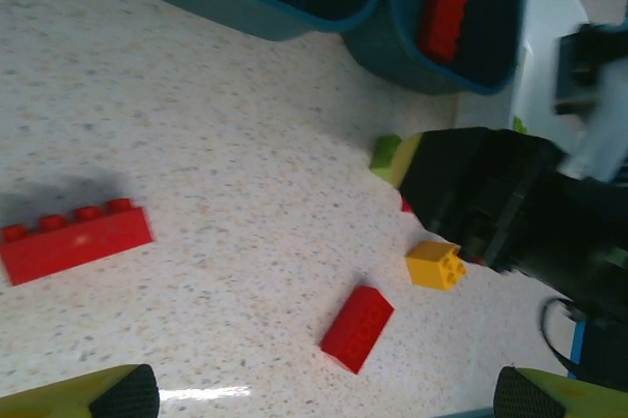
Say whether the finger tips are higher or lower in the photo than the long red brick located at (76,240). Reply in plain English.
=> The finger tips are lower in the photo.
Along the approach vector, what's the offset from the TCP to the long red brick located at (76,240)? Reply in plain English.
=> The approach-axis offset between the TCP and the long red brick located at (76,240) is 3.8 inches.
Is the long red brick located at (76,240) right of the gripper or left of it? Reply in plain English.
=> From the hand's current position, the long red brick located at (76,240) is to the left.
